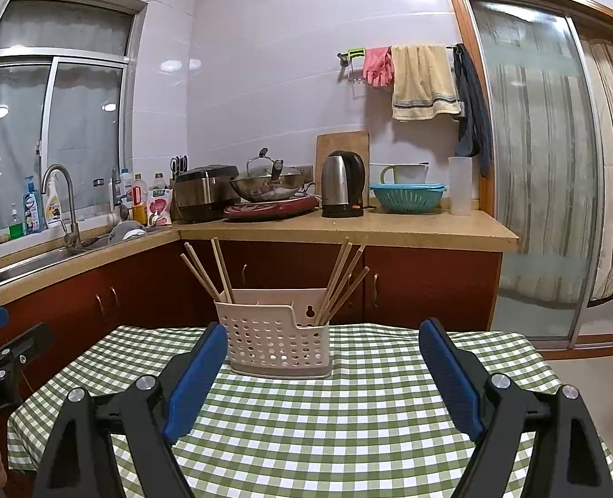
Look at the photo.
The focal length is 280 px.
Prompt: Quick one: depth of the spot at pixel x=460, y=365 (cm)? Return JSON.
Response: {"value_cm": 7.8}

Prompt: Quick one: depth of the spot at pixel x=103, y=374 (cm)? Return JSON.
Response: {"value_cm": 41.6}

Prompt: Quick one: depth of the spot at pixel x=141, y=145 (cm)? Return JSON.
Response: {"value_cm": 132.9}

